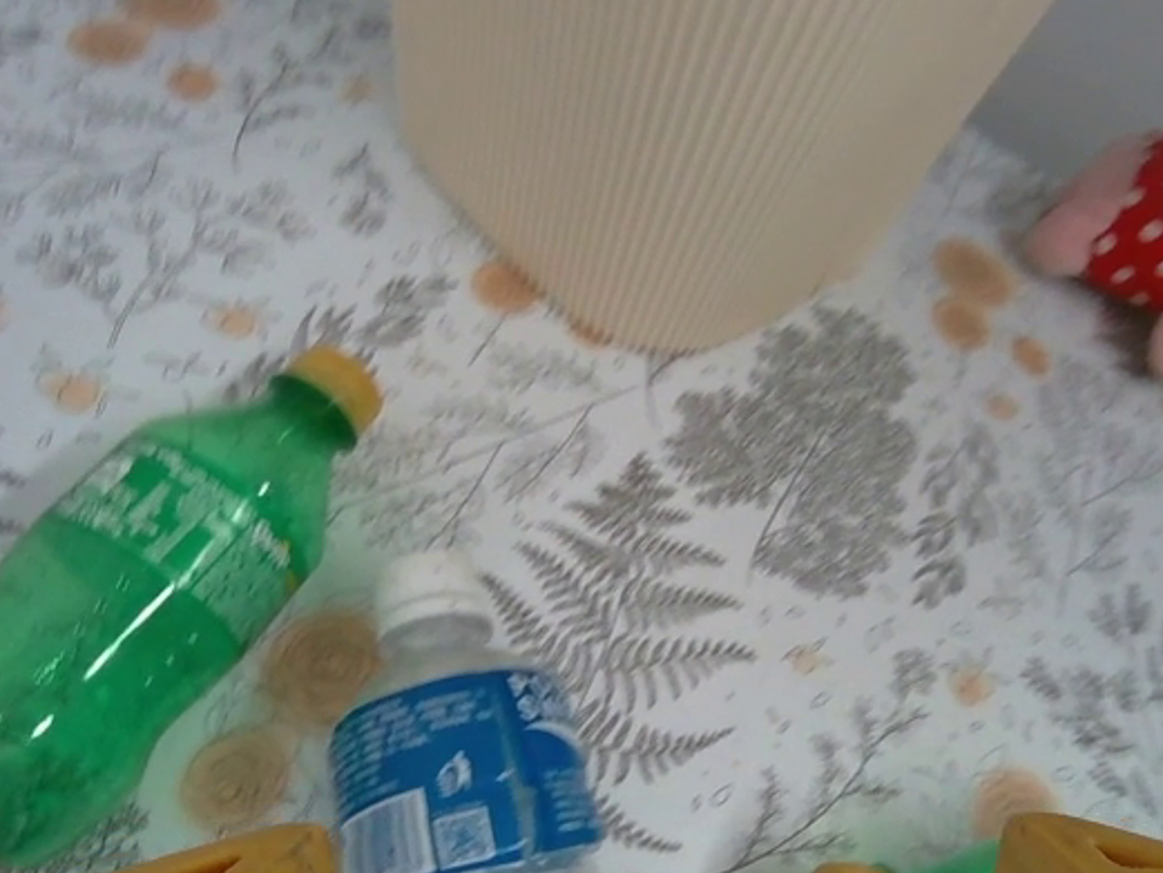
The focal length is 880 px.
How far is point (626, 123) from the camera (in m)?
0.272
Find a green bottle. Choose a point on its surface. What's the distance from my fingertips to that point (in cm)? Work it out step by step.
Where the fingertips would meet: at (664, 863), depth ≈ 9.3 cm
Green bottle: at (132, 603), depth ≈ 20.9 cm
Ahead = object depth - fingertip depth = 20.9 - 9.3 = 11.6 cm
Right of the fingertips ≈ -12.5 cm
Down from the fingertips ≈ -1.9 cm
Total distance = √(ahead² + right² + down²) = √(11.6² + (-12.5)² + (-1.9)²) = 17.2 cm
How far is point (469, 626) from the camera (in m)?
0.249
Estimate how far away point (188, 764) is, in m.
0.246
